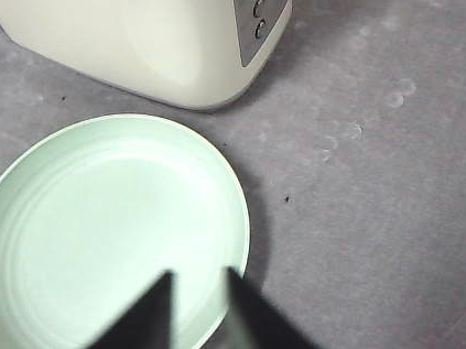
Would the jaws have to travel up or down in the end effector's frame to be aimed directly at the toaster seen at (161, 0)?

Up

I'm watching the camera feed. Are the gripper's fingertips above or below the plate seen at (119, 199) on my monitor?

Below

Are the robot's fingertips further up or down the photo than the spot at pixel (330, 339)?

Up

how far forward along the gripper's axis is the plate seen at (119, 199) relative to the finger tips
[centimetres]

Around 23.8 cm

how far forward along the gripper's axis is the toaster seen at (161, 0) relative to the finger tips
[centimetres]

Around 20.7 cm

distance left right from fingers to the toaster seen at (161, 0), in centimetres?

2.2 cm to the left

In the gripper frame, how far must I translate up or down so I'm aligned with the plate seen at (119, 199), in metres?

0.089 m down

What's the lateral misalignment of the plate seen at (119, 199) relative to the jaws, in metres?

0.060 m to the left

